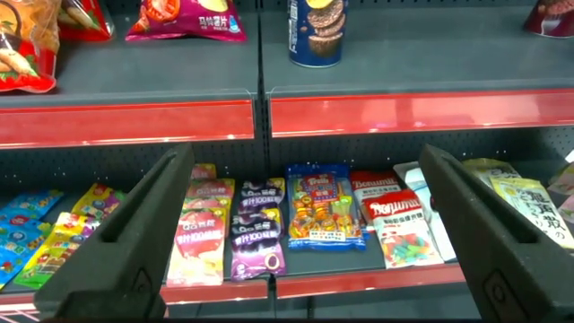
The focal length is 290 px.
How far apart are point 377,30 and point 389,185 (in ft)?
1.28

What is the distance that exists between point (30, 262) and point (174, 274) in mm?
350

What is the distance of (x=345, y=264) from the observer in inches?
23.71

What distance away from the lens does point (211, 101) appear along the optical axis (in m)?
0.29

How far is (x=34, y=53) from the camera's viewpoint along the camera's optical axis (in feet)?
1.03

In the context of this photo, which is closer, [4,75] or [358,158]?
[4,75]

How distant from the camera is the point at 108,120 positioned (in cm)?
29.8

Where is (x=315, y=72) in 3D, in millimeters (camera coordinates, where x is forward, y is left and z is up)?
(339, -33, 110)

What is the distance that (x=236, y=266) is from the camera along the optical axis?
58.5cm

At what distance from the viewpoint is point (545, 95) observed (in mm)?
315

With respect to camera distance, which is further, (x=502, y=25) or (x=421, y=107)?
(x=502, y=25)

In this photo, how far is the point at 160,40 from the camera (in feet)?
1.38

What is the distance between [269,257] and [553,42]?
58.7 centimetres

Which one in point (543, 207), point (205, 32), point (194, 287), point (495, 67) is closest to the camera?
point (495, 67)

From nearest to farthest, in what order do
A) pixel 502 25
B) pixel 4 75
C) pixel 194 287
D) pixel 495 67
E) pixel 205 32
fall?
1. pixel 4 75
2. pixel 495 67
3. pixel 205 32
4. pixel 502 25
5. pixel 194 287

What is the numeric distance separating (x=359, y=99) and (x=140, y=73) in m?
0.25

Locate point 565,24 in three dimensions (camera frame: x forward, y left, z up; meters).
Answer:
(0.415, -0.401, 0.205)

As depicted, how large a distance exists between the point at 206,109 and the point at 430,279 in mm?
584

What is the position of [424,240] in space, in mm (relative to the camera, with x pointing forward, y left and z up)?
(626, -298, -159)

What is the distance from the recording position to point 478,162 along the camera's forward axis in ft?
2.63

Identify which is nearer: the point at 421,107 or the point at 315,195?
the point at 421,107

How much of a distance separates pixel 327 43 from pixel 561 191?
29.62 inches

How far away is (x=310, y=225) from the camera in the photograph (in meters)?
0.63
